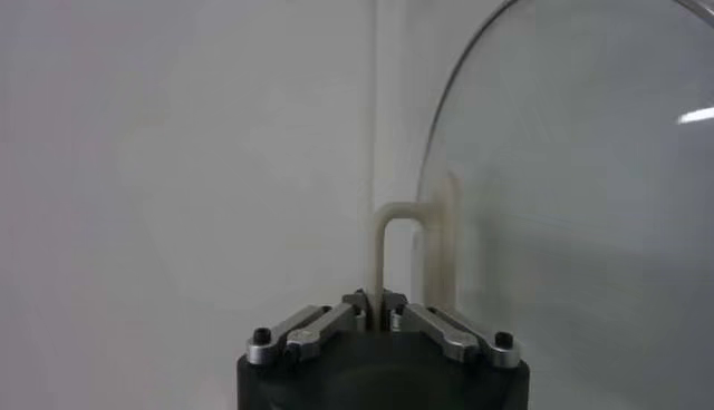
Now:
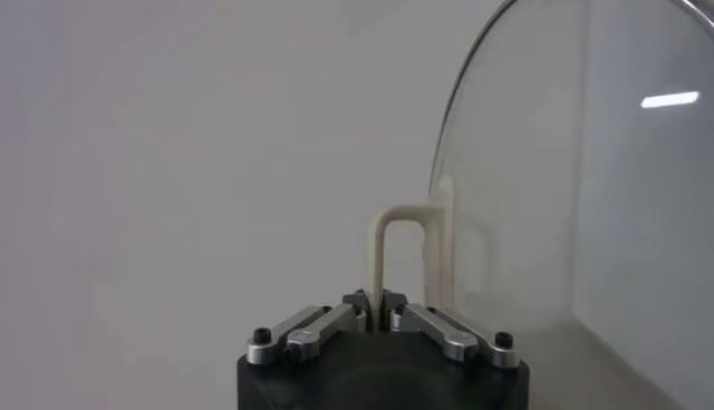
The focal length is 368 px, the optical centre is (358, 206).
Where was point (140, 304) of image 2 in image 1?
out of view
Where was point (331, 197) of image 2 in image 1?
[91, 227]
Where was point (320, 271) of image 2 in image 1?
[76, 317]
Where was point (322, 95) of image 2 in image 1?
[79, 105]
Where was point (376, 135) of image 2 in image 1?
[146, 155]
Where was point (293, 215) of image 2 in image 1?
[40, 249]
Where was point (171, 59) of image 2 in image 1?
out of view
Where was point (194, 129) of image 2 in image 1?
out of view
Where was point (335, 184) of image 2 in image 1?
[95, 211]
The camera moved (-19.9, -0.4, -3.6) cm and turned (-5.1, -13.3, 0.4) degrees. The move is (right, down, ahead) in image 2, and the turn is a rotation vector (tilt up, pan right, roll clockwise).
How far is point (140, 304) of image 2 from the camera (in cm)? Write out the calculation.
In image 1: out of view, so can't triangulate
Depth by eye ≈ 67.6 cm
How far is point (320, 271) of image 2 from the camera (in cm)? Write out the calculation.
In image 1: (76, 317)
Lens distortion: small
With the camera's turn undone = (76, 317) rotated by (5.1, 13.3, -0.4) degrees = (197, 272)
Shift in x = 197 - 320 = -123 px
Pixels from centre = 197 - 358 = -161 px
Depth = (focal length · move right - pixels from centre · move ahead) / shift = (368 · (-19.9) - (-161) · (-3.6)) / (-123) = (-7323.2 - 579.6) / (-123) = -7902.8 / (-123) = 64.3 cm
